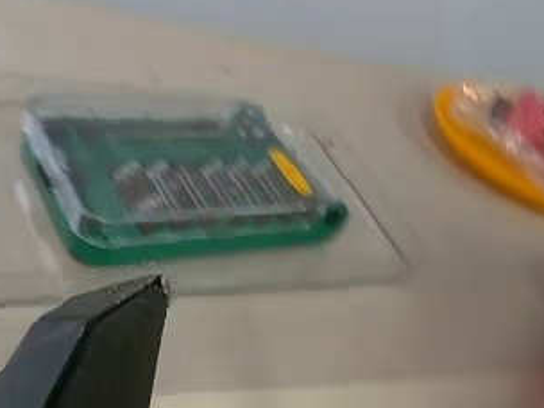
Along the camera's viewing axis, the spot at pixel <312, 353> is 33 centimeters out.
Along the camera's viewing axis, the spot at pixel <140, 351> is 9 centimeters out.
Along the camera's viewing axis, the spot at pixel <432, 208> is 48 centimeters out.
The depth at the spot at pixel <208, 97> is 49 centimeters.
The spot at pixel <267, 383> has a depth from the camera of 31 centimeters.
